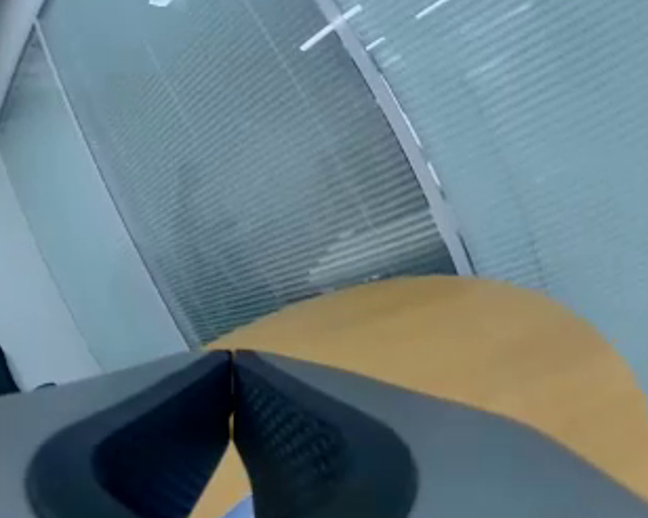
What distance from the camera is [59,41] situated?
86.2 centimetres

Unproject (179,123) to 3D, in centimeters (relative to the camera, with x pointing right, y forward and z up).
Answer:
(-44.7, 87.1, 42.8)

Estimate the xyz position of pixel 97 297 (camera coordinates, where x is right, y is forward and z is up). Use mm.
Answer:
(-1206, 1464, -258)

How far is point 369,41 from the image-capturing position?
2.055ft

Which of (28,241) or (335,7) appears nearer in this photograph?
(335,7)

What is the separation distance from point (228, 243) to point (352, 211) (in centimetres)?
42.8

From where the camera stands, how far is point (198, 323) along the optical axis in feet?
4.03

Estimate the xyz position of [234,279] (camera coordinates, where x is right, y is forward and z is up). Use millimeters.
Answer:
(-300, 1062, -73)

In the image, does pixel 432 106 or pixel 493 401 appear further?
pixel 432 106

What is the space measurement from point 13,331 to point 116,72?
5.958ft

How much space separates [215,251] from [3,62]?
185.8 cm

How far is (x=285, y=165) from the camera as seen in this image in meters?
0.83

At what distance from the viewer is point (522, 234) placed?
2.347ft

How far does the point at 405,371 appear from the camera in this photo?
1.522ft

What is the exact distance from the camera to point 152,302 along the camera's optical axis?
126.3 centimetres

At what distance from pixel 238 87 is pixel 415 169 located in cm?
51.4

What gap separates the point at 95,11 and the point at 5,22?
102.3 centimetres

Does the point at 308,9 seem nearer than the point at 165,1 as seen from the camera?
Yes

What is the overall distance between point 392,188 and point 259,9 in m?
0.57

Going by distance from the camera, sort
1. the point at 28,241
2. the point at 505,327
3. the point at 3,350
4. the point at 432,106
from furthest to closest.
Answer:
the point at 28,241 > the point at 3,350 > the point at 432,106 > the point at 505,327

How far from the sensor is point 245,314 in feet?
3.65

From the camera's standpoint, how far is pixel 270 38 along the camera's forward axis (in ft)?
2.24

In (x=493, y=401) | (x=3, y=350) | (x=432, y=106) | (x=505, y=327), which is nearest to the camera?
(x=493, y=401)
